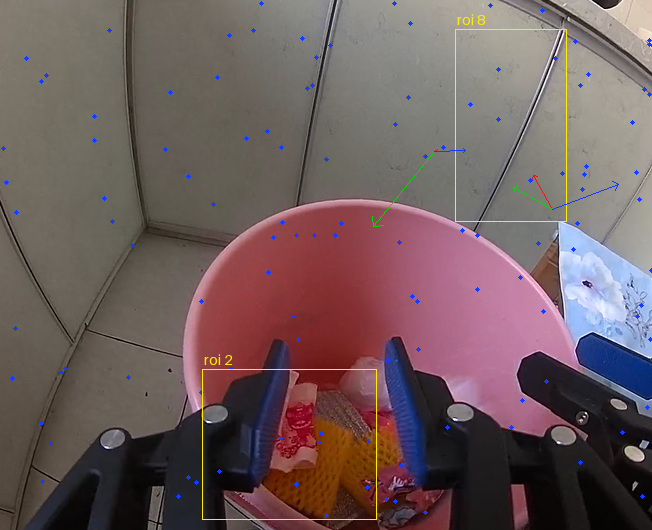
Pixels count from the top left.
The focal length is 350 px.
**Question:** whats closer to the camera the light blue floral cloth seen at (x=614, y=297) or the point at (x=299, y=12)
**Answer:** The light blue floral cloth seen at (x=614, y=297)

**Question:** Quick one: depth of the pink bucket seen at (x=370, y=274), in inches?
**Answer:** Approximately 10.9 inches

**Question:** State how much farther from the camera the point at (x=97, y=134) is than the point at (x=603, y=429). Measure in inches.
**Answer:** Approximately 16.6 inches

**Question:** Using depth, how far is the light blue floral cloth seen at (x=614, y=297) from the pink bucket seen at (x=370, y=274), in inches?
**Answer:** Approximately 8.7 inches

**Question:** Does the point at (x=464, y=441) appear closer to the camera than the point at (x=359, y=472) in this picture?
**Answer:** Yes

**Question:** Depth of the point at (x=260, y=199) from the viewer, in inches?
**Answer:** Approximately 28.6 inches

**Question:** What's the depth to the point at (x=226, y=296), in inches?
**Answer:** Approximately 7.3 inches

